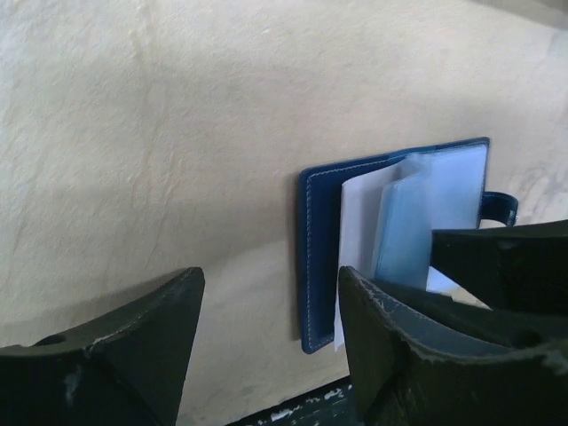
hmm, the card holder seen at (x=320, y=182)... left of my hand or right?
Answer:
Right
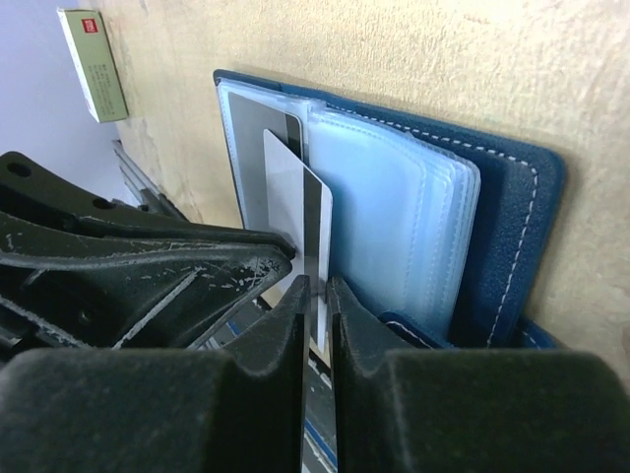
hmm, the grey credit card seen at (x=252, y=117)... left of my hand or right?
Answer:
Left
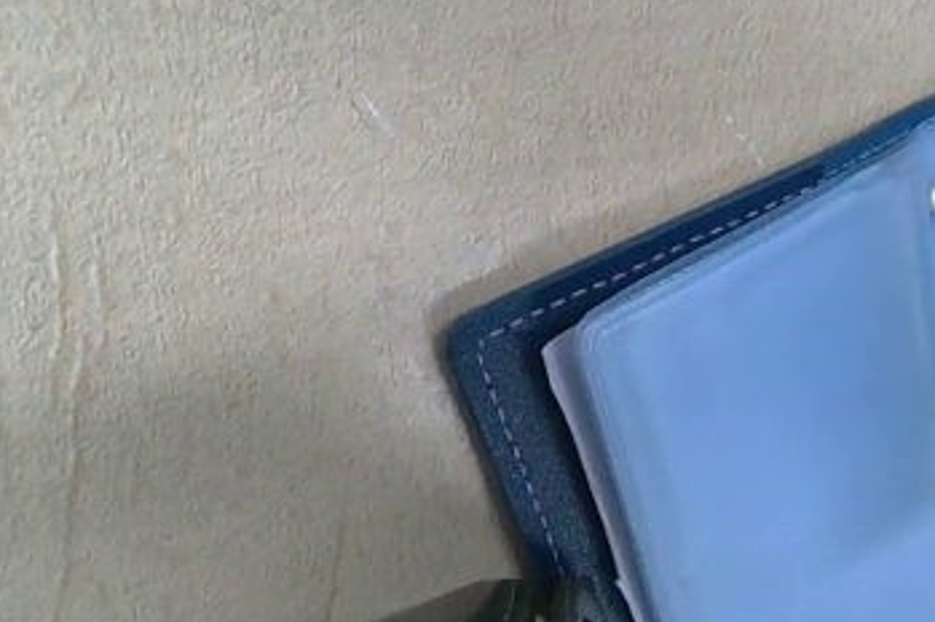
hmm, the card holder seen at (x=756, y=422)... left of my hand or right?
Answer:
Right
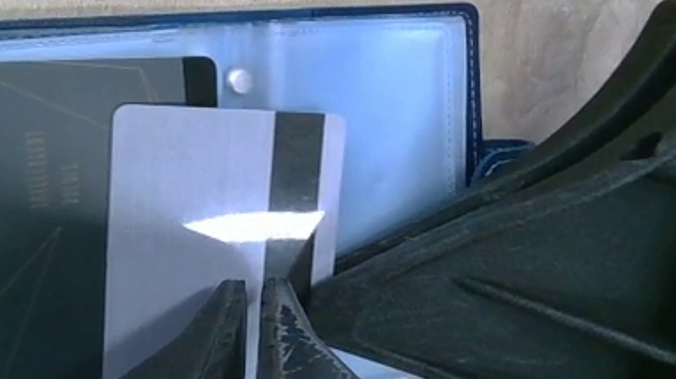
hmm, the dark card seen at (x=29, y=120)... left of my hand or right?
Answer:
Left
